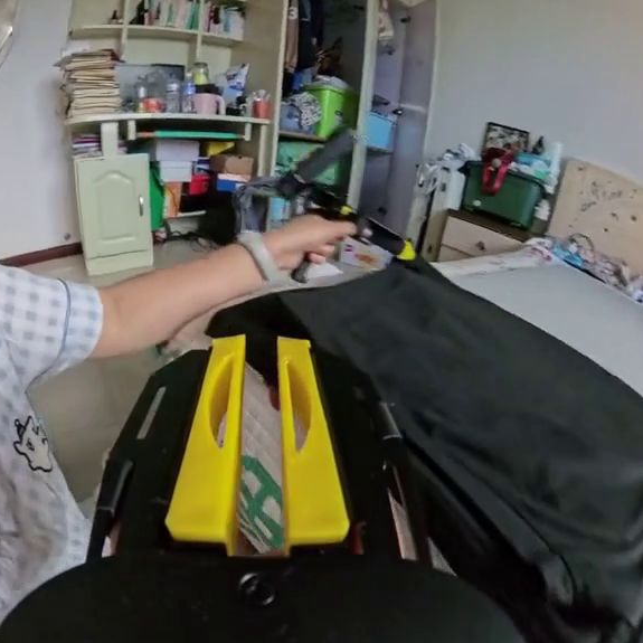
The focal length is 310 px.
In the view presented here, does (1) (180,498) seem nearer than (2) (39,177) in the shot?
Yes

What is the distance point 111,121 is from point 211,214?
105.6cm

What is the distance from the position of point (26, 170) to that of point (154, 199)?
0.987 metres

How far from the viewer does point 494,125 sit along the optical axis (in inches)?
84.46

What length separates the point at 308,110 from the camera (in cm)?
213.7

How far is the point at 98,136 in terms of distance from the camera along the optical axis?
4.461ft

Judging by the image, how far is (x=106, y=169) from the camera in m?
1.403

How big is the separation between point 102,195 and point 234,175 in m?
0.913

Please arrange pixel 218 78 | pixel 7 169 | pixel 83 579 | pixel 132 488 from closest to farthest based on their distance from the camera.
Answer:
pixel 83 579 → pixel 132 488 → pixel 7 169 → pixel 218 78

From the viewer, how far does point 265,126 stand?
1.985 meters

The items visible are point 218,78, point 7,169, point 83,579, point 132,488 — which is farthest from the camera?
point 218,78

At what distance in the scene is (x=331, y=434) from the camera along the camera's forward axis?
79 mm

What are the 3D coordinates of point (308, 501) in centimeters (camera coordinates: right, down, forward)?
(-0.2, 3.9, 6.1)

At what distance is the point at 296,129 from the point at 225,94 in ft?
1.957

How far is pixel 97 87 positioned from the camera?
1177 mm

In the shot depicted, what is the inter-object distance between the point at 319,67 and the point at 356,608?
3.067 m

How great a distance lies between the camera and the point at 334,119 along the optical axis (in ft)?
7.596

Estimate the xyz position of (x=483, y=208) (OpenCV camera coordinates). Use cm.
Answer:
(120.6, -82.6, 212.5)

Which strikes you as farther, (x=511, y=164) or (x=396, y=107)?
(x=396, y=107)

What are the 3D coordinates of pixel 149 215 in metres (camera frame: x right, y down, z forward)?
(-1.039, -0.686, 1.707)

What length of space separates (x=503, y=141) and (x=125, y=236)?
2.872 meters

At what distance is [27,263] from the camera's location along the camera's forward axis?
1.629 meters

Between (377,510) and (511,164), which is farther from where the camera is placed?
(511,164)
